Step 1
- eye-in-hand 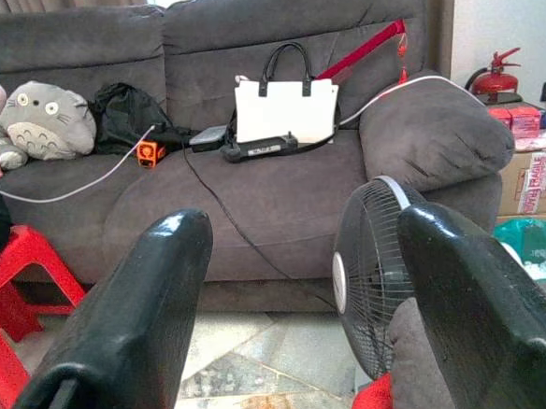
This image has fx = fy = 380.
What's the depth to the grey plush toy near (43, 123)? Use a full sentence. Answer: The grey plush toy near (43, 123) sits 115.6 cm from the camera.
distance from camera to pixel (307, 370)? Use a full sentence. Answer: Pixel (307, 370) has a depth from the camera of 92.8 cm.
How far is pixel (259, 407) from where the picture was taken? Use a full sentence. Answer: From where the picture was taken, pixel (259, 407) is about 86.7 cm away.
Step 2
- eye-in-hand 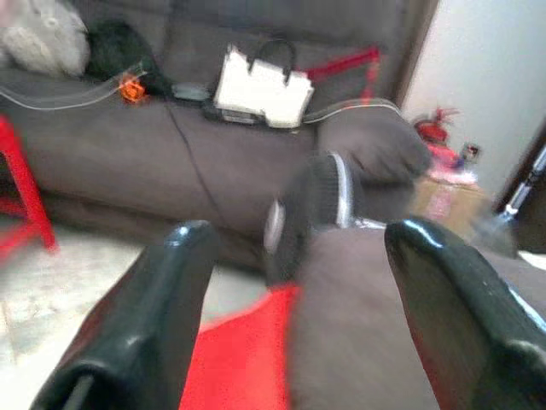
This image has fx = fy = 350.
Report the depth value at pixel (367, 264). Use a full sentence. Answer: The distance between the lens and pixel (367, 264) is 36.8 cm.
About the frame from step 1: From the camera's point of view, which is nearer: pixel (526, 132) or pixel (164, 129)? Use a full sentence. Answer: Measured from the camera, the closer of pixel (526, 132) and pixel (164, 129) is pixel (526, 132).
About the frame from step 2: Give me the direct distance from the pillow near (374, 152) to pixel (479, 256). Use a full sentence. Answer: The distance from the pillow near (374, 152) to pixel (479, 256) is 76.6 cm.
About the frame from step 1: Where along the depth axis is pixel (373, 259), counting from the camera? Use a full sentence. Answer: The camera is separated from pixel (373, 259) by 51.6 cm.
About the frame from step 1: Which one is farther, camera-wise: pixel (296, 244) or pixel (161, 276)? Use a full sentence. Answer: Measured from the camera, the farther of pixel (296, 244) and pixel (161, 276) is pixel (296, 244).
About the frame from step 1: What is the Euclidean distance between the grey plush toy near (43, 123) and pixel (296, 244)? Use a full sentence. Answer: In the real scene, the grey plush toy near (43, 123) and pixel (296, 244) are separated by 89.6 cm, point to point.
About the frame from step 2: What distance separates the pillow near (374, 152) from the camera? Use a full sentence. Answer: The pillow near (374, 152) lies at roughly 80.3 cm from the camera.
